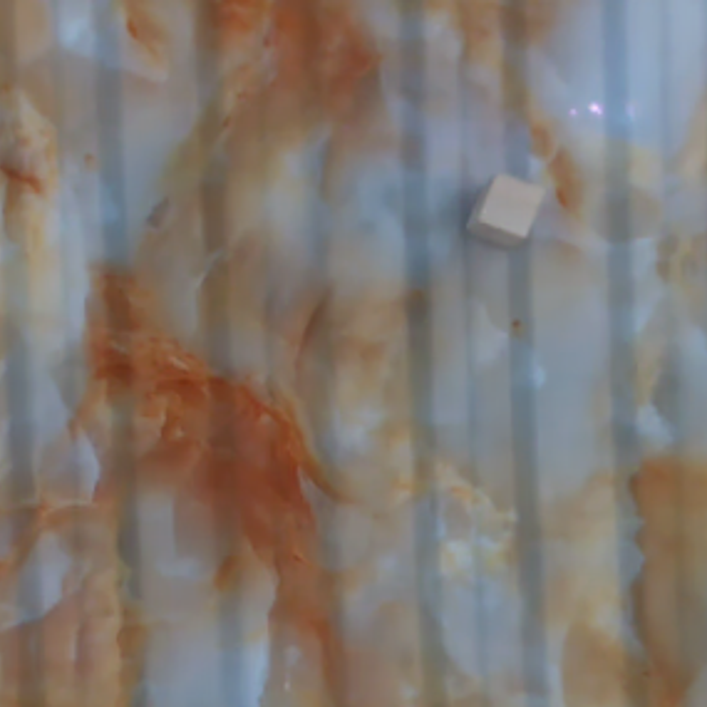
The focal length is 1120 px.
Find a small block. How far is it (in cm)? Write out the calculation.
Pixel: (504, 214)
Edge pixels: (494, 241), (518, 178)
Size in pixels = sqrt((518 - 494)^2 + (241 - 178)^2) = 67 px
Real size: about 2.5 cm
Distance = focal length * real size / size in pixels = 1120 * 2.5 / 67 = 41.8 cm
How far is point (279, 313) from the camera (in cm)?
44.5
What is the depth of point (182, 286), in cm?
44.4
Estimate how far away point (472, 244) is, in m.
0.45
